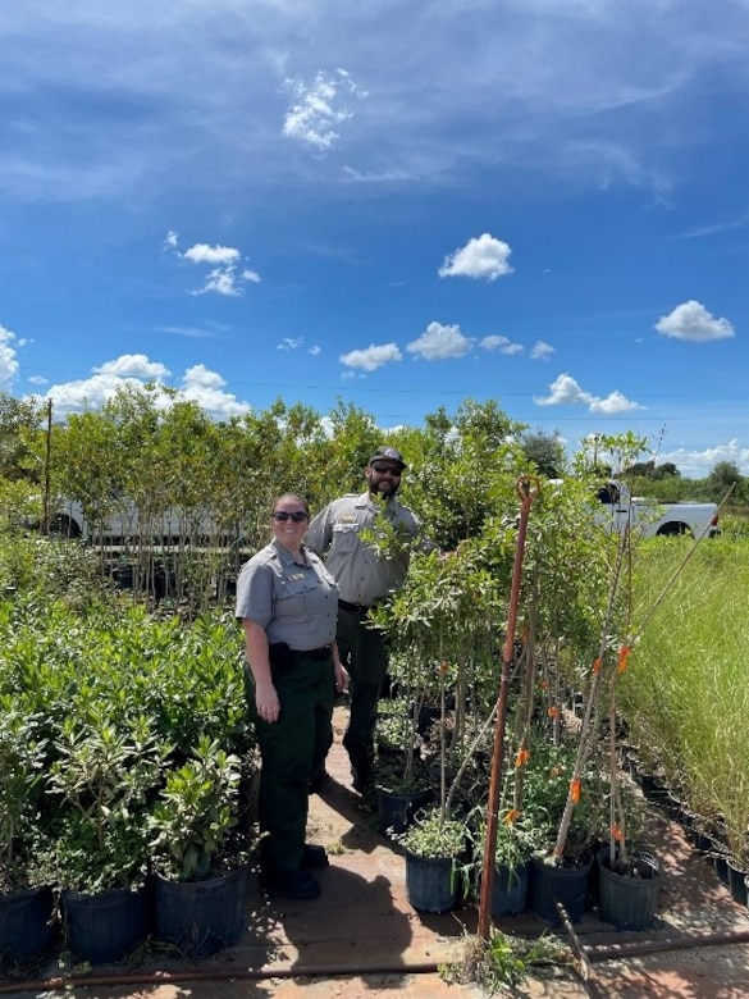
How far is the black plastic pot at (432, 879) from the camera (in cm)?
268.2
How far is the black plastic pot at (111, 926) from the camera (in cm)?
234.0
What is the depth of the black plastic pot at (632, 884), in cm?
266.0
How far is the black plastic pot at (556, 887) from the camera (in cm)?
269.1
